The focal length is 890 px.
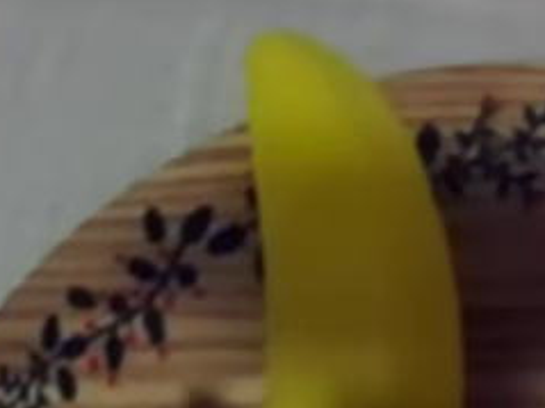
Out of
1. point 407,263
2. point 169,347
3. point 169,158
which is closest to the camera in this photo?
point 407,263

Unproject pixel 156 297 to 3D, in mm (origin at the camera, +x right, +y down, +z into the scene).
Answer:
(-24, 19, 182)

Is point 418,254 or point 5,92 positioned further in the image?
point 5,92

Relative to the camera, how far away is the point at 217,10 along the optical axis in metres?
0.208

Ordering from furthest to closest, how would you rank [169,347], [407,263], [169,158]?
[169,158], [169,347], [407,263]

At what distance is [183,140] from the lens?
20.3 cm

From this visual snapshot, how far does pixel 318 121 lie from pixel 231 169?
1.26 inches

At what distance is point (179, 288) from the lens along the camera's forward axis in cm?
18.0

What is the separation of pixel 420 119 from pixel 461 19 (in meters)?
0.029

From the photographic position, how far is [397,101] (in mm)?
165

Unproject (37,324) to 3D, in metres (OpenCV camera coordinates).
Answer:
(-0.052, 0.026, 0.190)

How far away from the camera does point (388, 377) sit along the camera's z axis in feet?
0.447

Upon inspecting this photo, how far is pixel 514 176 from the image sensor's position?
0.155 metres

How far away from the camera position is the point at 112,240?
18.8 centimetres

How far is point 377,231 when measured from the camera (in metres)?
0.144

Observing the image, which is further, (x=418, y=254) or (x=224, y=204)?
(x=224, y=204)

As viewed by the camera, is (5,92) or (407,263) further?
(5,92)

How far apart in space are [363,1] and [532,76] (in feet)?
0.156

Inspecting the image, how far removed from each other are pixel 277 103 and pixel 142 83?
6.5 cm

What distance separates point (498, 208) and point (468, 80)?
0.97 inches

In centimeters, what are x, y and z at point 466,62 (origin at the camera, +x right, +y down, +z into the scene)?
(3.9, -2.9, 17.5)

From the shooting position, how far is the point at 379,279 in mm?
141
